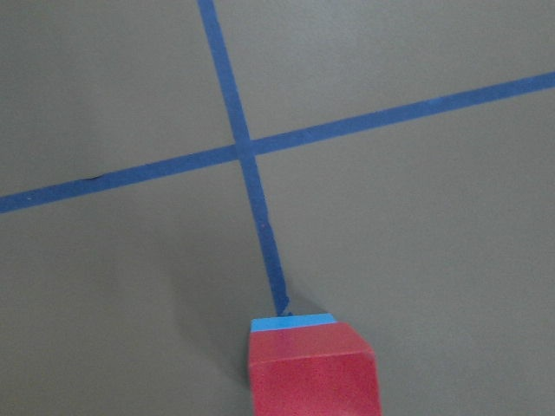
From the camera's point of view, how much farther is pixel (83,176) than pixel (365,351), in cm? Digits only.
8.8
Tell which is farther away: pixel (410,259) or pixel (346,373).
pixel (410,259)
distance camera pixel (424,52)
I need it in cm. Digits only.
25.8
